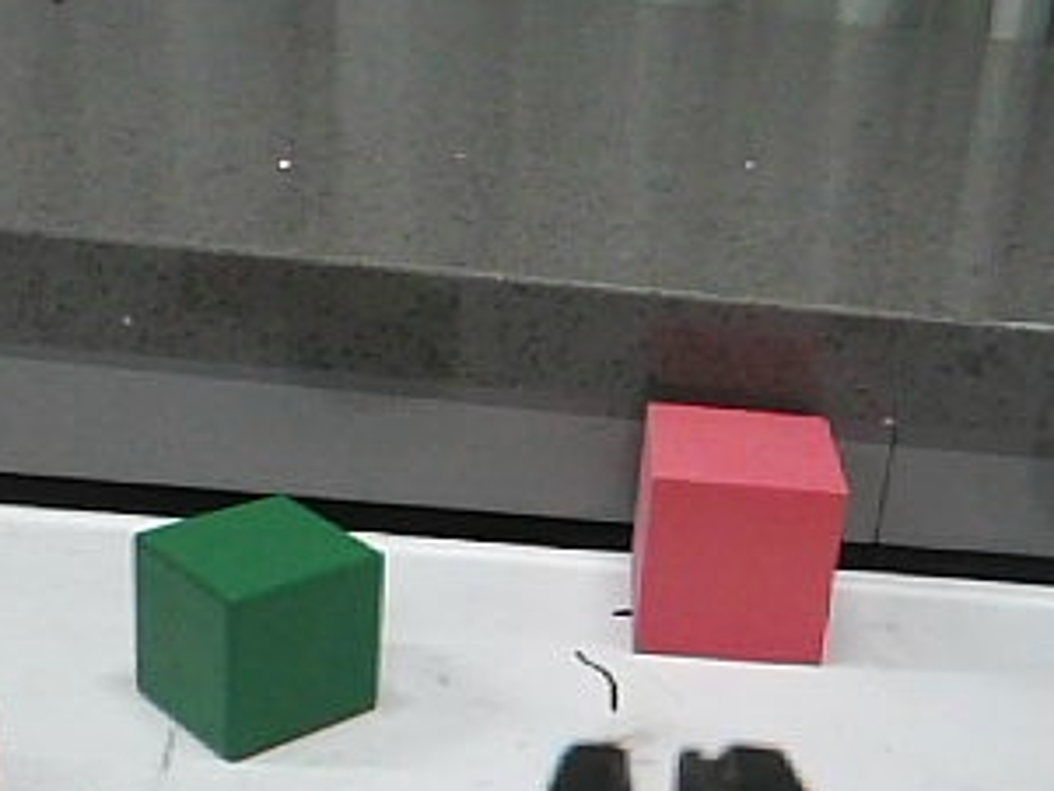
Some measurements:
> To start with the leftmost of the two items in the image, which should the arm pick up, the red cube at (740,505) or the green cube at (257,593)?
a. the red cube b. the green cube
b
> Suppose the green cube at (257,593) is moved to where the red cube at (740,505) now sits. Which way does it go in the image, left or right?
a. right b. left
a
